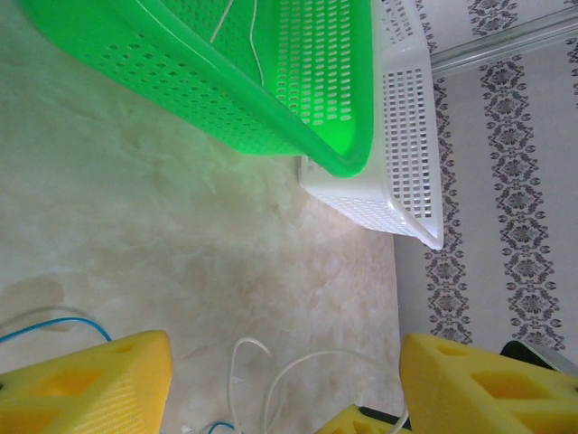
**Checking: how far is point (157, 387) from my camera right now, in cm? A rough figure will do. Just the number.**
9

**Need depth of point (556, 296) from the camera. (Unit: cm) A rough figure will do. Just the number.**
57

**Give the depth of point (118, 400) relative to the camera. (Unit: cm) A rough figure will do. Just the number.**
7

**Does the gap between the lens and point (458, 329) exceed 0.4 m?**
Yep.

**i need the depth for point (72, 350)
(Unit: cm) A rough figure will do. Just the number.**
17

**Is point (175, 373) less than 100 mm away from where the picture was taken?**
Nope.

